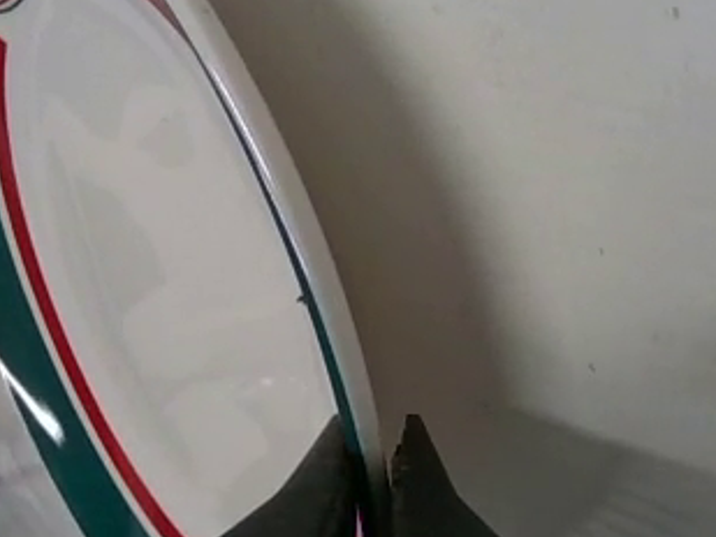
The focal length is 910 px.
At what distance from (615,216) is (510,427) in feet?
0.151

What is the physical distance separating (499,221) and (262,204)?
0.171 ft

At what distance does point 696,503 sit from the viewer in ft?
0.390

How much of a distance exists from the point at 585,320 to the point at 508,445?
0.109ft

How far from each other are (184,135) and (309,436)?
0.206ft

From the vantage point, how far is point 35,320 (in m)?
0.257

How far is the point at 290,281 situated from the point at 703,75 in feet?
0.291

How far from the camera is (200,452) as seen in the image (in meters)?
0.225

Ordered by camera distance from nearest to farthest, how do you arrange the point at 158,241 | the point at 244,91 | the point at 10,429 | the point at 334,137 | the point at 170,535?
the point at 244,91 → the point at 334,137 → the point at 158,241 → the point at 170,535 → the point at 10,429

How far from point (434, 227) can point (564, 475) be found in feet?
0.143

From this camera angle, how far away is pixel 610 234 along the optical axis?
0.373ft

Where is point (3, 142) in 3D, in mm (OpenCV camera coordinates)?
(-88, -31, 234)

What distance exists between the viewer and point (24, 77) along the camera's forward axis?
0.707 feet

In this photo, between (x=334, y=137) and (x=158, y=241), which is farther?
(x=158, y=241)

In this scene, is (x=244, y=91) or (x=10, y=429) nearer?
(x=244, y=91)

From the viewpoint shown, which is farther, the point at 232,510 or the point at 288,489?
the point at 232,510

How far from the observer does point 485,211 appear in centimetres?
12.9

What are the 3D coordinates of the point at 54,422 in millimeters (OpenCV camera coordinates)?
(-86, 44, 262)

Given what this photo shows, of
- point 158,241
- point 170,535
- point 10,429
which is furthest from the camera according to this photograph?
point 10,429

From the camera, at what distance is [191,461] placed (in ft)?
0.756

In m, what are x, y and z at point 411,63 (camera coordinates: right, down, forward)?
(0.008, -0.029, 0.129)

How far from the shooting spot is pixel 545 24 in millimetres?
109

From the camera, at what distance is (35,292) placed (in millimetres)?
253
